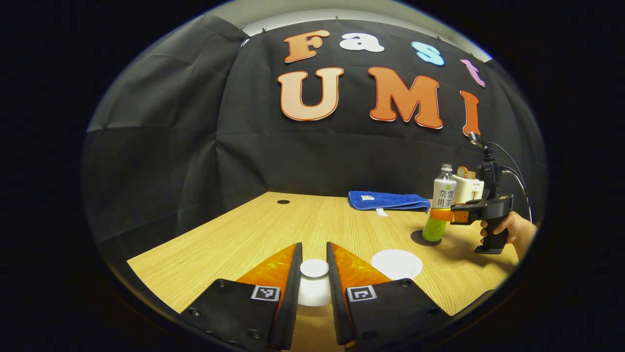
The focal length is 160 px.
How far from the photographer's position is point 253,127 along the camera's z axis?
67.9 cm

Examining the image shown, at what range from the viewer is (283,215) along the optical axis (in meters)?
0.499

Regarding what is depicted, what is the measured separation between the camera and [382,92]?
0.545 meters

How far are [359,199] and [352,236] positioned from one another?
294 mm

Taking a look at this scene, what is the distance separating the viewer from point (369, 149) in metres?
0.636

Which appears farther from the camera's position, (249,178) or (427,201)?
(249,178)

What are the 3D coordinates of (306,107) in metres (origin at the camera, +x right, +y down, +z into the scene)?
(-0.029, -0.374, 0.649)

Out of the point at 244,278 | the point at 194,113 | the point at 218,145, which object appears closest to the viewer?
the point at 244,278

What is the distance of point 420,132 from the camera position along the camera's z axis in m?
0.545

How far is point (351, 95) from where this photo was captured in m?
0.587

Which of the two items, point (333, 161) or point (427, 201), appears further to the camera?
point (333, 161)

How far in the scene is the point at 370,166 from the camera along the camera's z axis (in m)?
0.654

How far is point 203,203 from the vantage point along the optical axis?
54.8cm

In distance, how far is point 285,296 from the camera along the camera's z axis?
61 millimetres

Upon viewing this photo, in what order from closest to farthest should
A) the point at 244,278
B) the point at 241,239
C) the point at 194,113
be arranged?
the point at 244,278 → the point at 241,239 → the point at 194,113

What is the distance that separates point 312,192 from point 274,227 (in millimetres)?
364

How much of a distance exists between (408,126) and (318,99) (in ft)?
1.404

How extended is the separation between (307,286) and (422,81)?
89.1 centimetres

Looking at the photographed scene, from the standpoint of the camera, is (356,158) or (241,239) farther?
(356,158)

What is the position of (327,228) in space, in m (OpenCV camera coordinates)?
(0.044, 0.161, 0.431)

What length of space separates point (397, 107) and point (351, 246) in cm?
64.3

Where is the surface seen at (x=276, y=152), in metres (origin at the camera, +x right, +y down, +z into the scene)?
(-0.173, -0.146, 0.722)

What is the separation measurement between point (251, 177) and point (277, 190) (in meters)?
0.153
